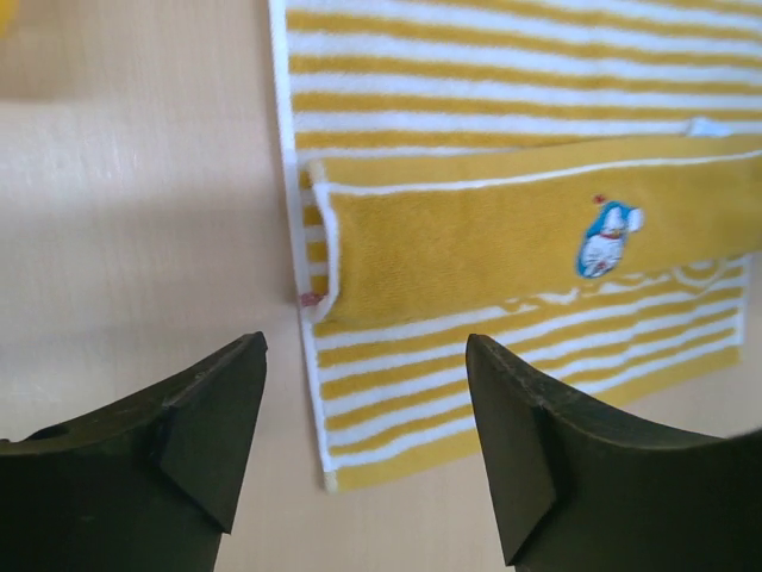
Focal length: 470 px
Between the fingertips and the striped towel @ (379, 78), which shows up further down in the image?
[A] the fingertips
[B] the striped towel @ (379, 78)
[A]
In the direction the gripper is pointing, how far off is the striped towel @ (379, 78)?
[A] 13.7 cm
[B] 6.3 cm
[A]
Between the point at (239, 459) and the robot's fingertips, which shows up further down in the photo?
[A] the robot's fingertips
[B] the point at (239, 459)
[B]
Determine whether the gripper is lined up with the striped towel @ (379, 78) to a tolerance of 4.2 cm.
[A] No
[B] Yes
[B]
